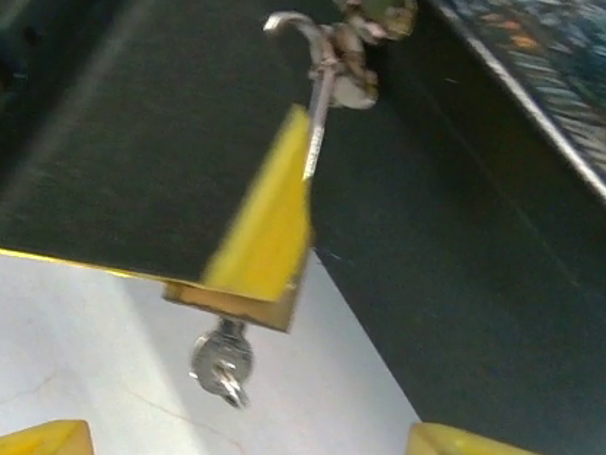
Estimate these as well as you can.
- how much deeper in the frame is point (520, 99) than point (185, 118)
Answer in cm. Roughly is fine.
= 4
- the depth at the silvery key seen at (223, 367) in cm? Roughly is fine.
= 13
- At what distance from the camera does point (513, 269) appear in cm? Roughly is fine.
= 14
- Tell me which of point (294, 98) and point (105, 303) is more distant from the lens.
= point (105, 303)
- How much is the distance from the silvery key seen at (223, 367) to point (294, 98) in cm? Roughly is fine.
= 6
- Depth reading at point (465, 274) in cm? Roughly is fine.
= 15
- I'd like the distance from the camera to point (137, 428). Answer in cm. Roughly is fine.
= 17
